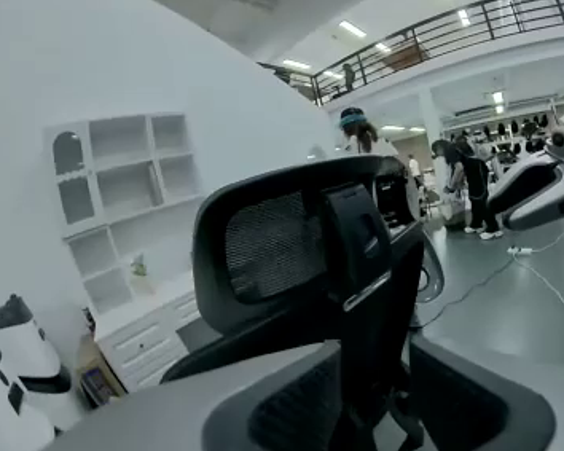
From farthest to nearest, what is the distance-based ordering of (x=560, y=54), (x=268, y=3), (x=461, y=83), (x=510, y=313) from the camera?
1. (x=268, y=3)
2. (x=461, y=83)
3. (x=560, y=54)
4. (x=510, y=313)

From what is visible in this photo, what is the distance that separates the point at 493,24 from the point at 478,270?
4.285m

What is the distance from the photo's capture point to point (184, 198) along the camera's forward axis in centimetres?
189.2

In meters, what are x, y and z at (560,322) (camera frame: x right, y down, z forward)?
(1.523, 0.631, 0.722)

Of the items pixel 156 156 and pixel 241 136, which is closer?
pixel 156 156

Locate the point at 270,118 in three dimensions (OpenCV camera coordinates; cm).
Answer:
(-17.1, -112.8, 251.2)

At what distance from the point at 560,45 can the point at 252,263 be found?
15.983 ft

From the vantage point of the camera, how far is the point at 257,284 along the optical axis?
12.01 inches

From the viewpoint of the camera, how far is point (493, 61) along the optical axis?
230.4 cm

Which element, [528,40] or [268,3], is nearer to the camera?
[528,40]

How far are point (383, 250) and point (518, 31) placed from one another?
5.095m

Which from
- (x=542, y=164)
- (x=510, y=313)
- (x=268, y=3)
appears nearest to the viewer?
(x=542, y=164)

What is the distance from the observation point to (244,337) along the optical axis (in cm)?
25.9

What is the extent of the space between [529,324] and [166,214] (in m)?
2.609

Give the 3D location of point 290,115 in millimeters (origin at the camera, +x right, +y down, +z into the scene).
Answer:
(50, -1286, 2725)

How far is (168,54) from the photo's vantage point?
182.5 centimetres

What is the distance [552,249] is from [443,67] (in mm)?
3418

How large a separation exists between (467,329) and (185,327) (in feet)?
5.663

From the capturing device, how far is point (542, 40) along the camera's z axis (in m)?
1.542

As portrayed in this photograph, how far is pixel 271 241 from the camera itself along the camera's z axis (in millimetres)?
299

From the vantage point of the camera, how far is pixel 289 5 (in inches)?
183.29

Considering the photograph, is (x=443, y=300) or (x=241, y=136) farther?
(x=241, y=136)

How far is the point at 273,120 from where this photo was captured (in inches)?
99.63
